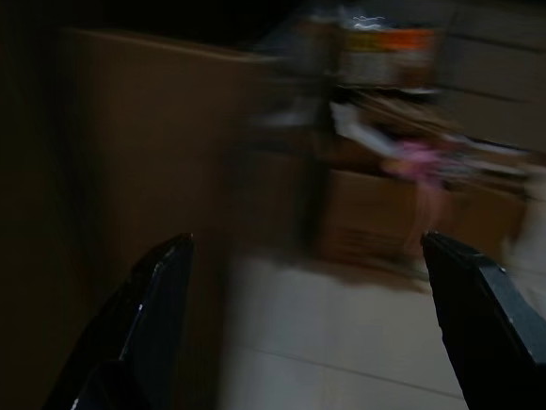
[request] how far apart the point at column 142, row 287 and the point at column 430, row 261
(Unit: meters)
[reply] 0.075
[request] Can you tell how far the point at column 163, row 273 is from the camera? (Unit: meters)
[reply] 0.086
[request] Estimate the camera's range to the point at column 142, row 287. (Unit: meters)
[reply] 0.078
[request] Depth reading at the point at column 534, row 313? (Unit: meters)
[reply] 0.070
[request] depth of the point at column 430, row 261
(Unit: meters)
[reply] 0.104
